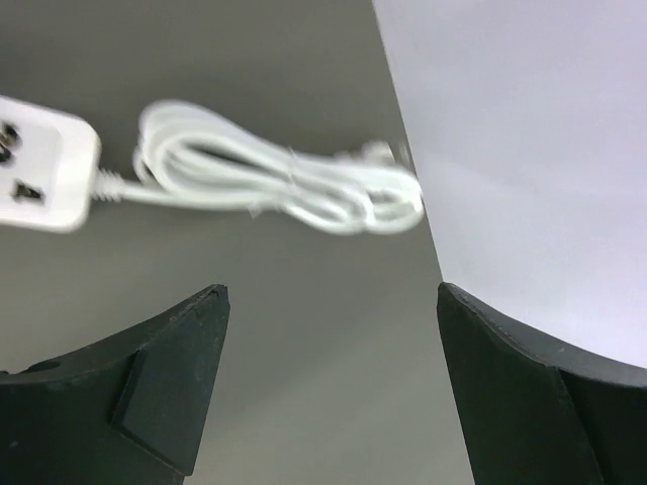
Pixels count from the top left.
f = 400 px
Ranking the white socket strip at x=35, y=177 and the surface at x=291, y=426 by depth, the farther comes out as the surface at x=291, y=426.
The estimated depth of the surface at x=155, y=325 from the camera is 10 centimeters.
From the lens, the surface at x=481, y=232 is about 29 centimeters away.
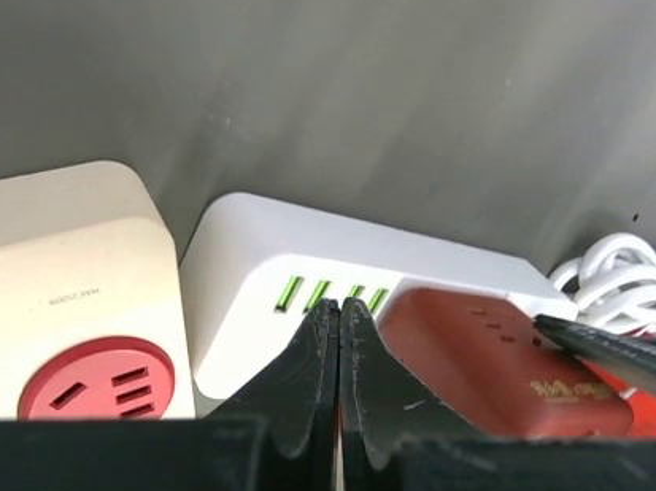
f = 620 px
Ranking the socket strip at x=296, y=267 and the surface at x=542, y=253 by depth, the farther comes out as the surface at x=542, y=253.
The estimated depth of the surface at x=475, y=285 from the camera is 20 centimeters.
From the lens, the surface at x=50, y=386 is about 14 centimeters away.
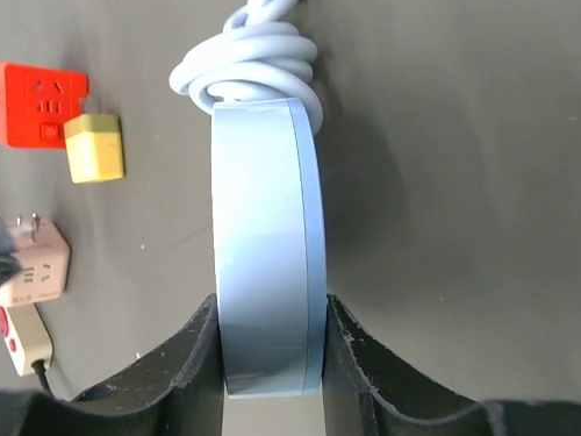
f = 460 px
Ranking the surface at x=180, y=49 and the round light-blue socket disc at x=266, y=250 by depth, the farther comes out as the surface at x=180, y=49.
The estimated depth of the surface at x=59, y=197 from the camera is 43 centimeters.
From the lens, the surface at x=81, y=305 is about 42 centimeters away.
